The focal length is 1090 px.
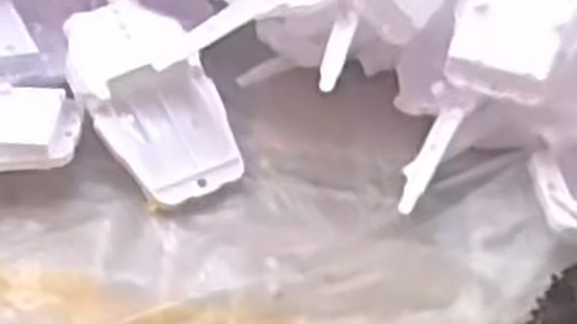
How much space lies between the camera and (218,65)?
1.921ft

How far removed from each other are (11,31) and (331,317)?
21.4cm

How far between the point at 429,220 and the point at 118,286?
14.4 centimetres

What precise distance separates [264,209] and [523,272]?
0.383 ft

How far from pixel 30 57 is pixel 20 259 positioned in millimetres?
111

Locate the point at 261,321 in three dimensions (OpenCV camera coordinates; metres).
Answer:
(-0.012, 0.067, 0.464)

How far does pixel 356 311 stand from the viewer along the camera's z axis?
1.557 ft

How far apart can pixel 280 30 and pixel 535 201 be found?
155 millimetres

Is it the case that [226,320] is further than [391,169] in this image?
No

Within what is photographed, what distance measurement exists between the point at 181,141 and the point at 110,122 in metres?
0.036

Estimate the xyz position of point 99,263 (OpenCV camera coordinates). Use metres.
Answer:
(-0.083, 0.045, 0.478)

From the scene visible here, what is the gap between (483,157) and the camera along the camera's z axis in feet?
1.788

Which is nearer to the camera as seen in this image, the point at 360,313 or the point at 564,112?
the point at 360,313

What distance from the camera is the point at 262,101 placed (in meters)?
0.562

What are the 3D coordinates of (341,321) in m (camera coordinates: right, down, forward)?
(0.022, 0.067, 0.470)

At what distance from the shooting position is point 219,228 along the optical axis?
0.499 m

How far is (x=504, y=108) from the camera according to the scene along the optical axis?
21.14 inches

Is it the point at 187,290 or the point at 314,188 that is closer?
the point at 187,290

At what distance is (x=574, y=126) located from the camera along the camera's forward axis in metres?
0.520

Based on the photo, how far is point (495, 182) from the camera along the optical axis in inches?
20.76

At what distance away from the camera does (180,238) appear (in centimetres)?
49.3
